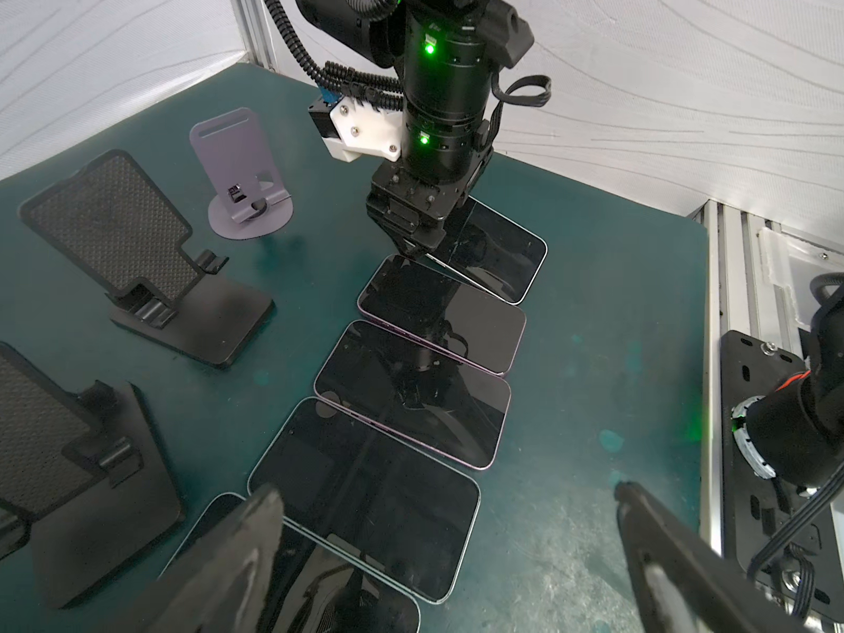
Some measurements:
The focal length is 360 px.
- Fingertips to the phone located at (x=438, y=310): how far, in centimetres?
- 23.9 cm.
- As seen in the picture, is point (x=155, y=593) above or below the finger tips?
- Below.
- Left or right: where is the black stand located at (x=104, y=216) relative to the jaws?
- Left.
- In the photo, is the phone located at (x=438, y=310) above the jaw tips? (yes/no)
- Yes.
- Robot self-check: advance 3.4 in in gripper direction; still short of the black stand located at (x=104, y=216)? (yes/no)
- Yes.
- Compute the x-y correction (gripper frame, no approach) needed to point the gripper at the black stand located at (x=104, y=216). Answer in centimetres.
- 21.5 cm to the left, 3.3 cm up.
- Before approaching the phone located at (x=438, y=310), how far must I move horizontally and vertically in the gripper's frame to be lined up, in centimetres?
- 0.5 cm to the left, 6.5 cm down.
